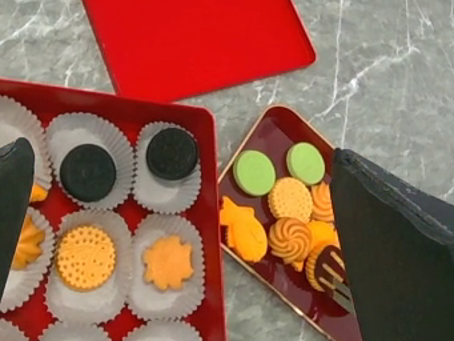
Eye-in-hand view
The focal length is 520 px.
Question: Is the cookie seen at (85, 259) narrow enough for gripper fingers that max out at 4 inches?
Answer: Yes.

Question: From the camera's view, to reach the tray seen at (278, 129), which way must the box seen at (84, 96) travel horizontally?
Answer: Right.

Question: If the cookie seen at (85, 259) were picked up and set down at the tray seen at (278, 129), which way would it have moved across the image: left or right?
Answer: Right.

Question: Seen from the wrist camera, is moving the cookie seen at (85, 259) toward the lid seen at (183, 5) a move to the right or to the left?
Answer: Right.

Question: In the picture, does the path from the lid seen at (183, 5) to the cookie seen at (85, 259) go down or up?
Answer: Down.

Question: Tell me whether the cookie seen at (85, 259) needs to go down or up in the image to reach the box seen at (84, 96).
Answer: Up.

